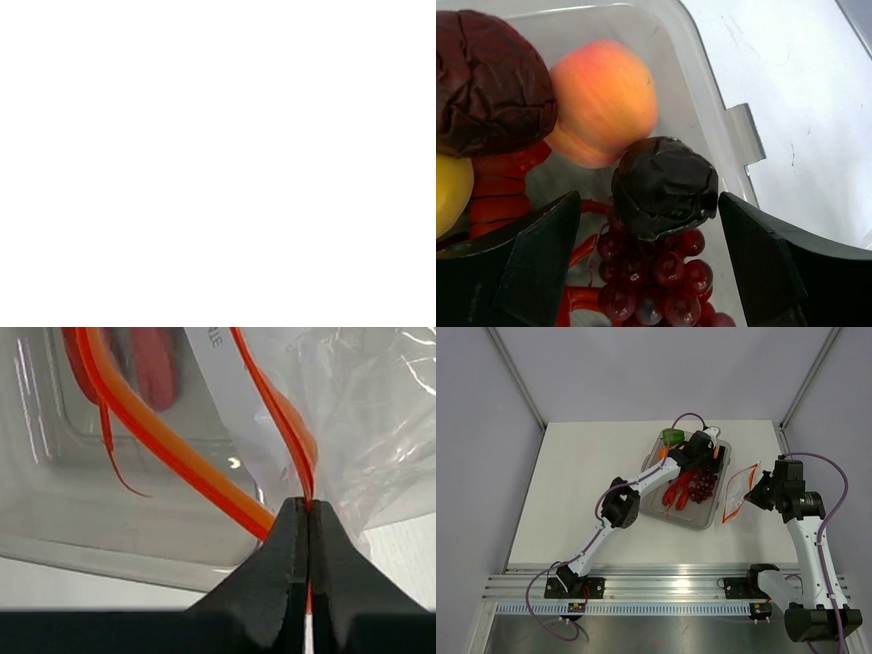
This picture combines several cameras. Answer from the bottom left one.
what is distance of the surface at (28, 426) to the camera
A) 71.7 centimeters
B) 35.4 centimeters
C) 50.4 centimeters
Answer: C) 50.4 centimeters
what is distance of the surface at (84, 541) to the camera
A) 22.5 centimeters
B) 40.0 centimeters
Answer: B) 40.0 centimeters
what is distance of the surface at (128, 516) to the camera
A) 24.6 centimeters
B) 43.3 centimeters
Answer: B) 43.3 centimeters
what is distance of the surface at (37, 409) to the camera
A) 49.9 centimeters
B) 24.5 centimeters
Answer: A) 49.9 centimeters
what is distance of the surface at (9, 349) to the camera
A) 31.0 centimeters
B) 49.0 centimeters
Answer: B) 49.0 centimeters
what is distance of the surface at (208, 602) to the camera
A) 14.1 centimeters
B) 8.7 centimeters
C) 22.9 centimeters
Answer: B) 8.7 centimeters
